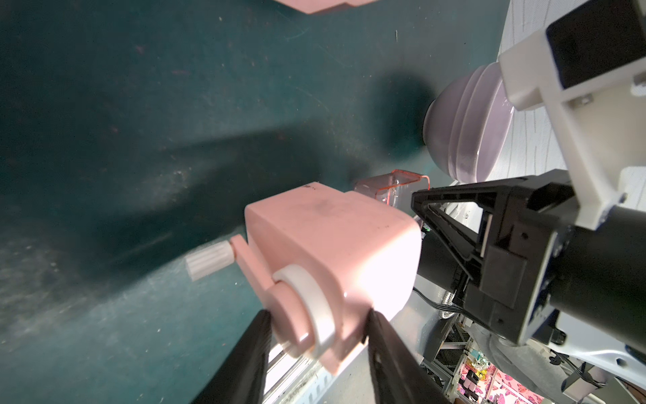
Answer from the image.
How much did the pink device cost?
I can't tell its price from the photo.
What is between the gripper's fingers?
A pink device with a crank handle.
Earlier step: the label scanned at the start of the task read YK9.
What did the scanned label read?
The scanned label read YK9.
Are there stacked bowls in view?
Yes, near the upper right.
gap between jaw tips and the spot @ (x=391, y=185)?
Roughly 12.2cm.
